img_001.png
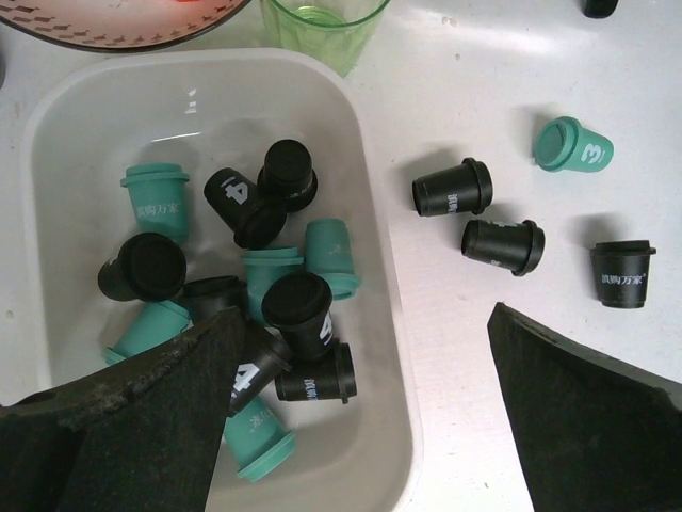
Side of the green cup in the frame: right.
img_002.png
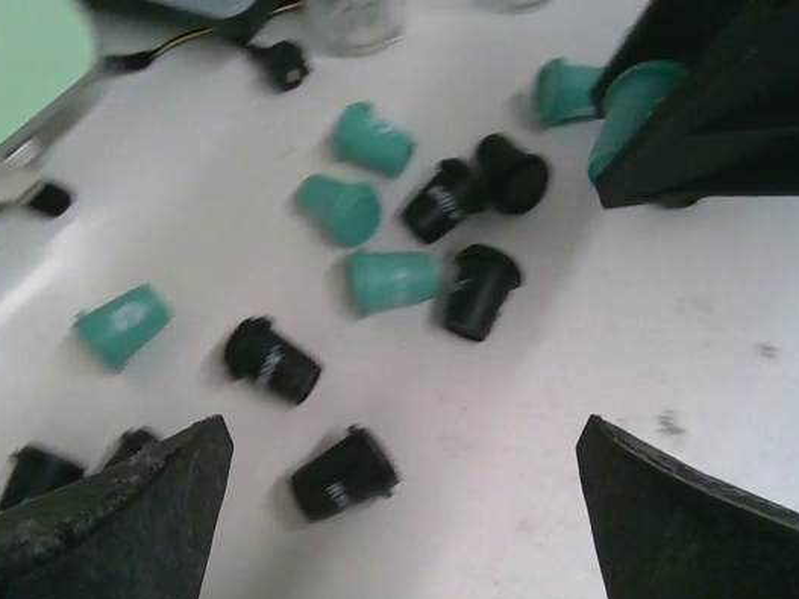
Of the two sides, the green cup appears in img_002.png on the left.
